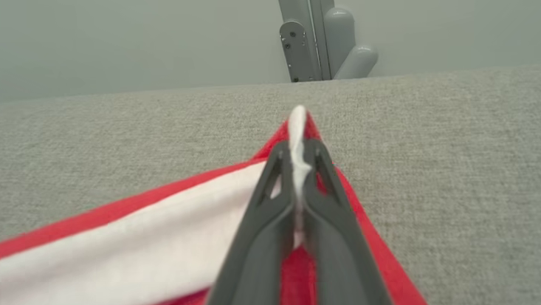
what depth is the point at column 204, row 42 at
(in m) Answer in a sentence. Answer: The camera sees the point at column 204, row 42 at a depth of 0.507 m.
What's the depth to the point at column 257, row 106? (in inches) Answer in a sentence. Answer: Relative to the camera, the point at column 257, row 106 sits at a depth of 6.7 in.
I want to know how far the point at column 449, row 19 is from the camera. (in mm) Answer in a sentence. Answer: In camera coordinates, the point at column 449, row 19 has a depth of 423 mm.
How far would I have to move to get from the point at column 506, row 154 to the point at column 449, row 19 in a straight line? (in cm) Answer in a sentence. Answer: distance from the point at column 506, row 154 to the point at column 449, row 19 is roughly 37.6 cm
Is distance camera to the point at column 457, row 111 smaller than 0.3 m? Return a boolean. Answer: True
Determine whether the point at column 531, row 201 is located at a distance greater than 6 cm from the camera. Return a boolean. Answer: True
